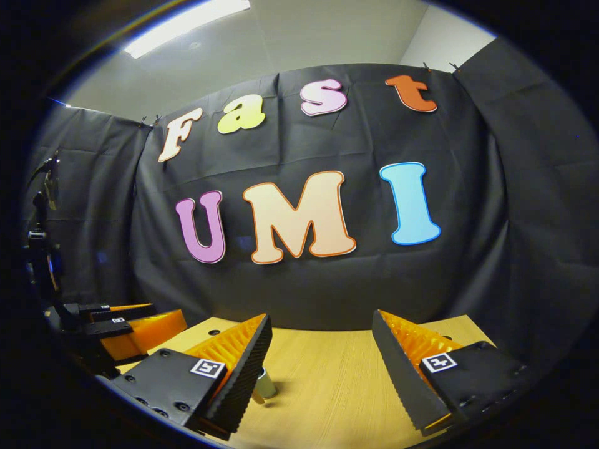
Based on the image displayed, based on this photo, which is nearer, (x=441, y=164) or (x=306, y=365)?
(x=306, y=365)

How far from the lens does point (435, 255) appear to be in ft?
1.785

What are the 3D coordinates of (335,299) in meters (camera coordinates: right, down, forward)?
(0.121, 0.297, 0.649)

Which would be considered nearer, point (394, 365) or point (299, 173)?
point (394, 365)

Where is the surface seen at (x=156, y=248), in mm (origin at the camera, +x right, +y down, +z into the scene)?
(-759, 134, 853)

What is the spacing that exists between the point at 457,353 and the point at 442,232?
635 mm

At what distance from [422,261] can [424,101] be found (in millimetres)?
733

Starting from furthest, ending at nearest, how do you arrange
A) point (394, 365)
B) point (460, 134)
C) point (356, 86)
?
point (356, 86) → point (460, 134) → point (394, 365)

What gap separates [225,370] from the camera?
63 millimetres

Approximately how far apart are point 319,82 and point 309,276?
938 mm

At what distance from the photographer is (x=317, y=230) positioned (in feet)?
2.194

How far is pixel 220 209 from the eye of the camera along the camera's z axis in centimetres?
73.7

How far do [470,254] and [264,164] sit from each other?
85.5 cm

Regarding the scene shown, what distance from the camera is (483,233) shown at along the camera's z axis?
49.6 cm

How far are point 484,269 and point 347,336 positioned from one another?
23.05 inches

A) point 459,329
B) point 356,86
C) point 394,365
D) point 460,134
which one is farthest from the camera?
point 356,86

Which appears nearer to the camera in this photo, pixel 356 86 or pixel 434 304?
pixel 434 304

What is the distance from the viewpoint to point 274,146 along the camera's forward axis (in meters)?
0.719

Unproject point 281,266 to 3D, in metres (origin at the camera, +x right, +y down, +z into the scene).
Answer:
(-0.069, 0.172, 0.708)

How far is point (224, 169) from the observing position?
739 millimetres

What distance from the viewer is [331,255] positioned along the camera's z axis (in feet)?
2.149

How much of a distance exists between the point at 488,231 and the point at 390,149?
0.511 metres

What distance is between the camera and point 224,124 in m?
0.740
